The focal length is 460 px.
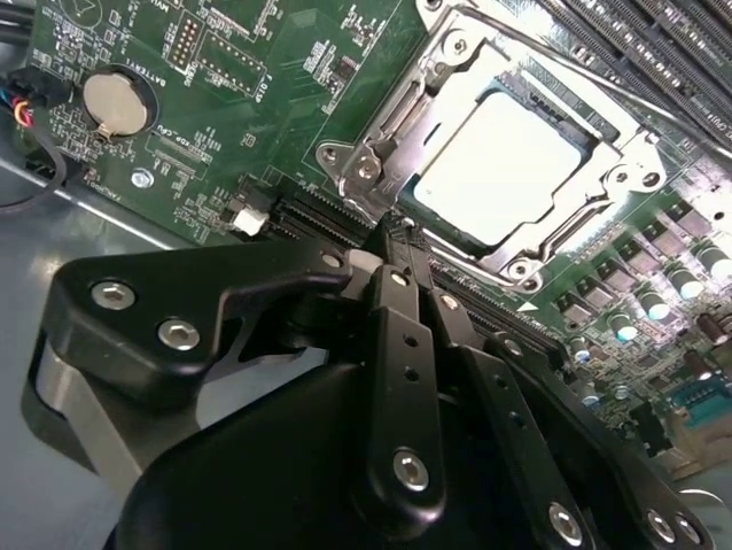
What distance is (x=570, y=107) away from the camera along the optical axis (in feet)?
0.457

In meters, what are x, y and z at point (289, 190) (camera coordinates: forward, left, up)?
(0.162, 0.027, 0.030)

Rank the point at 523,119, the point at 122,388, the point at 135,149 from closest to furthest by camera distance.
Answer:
the point at 122,388
the point at 523,119
the point at 135,149

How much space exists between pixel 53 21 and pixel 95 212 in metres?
0.062

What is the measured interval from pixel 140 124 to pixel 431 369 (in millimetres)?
124

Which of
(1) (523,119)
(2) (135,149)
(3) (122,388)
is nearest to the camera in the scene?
(3) (122,388)

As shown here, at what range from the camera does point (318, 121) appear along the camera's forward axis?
5.85 inches

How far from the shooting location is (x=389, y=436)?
0.066m

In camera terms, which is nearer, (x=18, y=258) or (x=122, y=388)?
(x=122, y=388)

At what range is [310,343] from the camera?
4.33 inches

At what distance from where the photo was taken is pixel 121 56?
140mm

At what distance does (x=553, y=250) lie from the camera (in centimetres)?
16.8

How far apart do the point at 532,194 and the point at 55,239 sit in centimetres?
16.0

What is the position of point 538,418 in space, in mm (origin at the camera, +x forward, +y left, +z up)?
(102, -39, -32)

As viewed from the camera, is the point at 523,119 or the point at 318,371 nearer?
the point at 318,371

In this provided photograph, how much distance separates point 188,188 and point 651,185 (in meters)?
0.162

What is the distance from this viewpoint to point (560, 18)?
126mm

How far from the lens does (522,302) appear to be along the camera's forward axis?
0.189 metres

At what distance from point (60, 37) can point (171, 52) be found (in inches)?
1.35

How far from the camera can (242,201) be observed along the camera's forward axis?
0.168 meters

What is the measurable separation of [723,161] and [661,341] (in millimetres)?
84

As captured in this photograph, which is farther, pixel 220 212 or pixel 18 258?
pixel 220 212

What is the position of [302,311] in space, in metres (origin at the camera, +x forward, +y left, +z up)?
(0.106, 0.015, -0.009)
